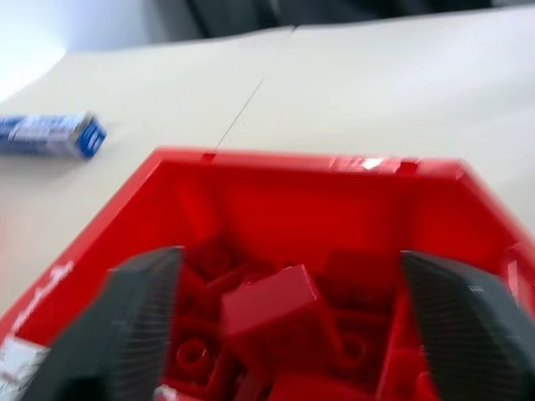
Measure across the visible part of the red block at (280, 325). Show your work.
Actual size ≈ 4.3 cm
Edges: (224, 346), (327, 308)
Size in pixels = sqrt((327 - 224)^2 + (346 - 308)^2) = 110 px
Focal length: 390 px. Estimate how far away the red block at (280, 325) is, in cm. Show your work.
Distance from the camera = focal length * actual size / size in pixels = 390 * 4.3 / 110 = 15.2 cm
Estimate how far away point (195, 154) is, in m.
0.20
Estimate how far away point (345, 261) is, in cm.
18.5
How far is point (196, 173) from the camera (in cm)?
19.7
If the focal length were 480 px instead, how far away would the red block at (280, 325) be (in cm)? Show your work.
Distance from the camera = focal length * actual size / size in pixels = 480 * 4.3 / 110 = 18.8 cm
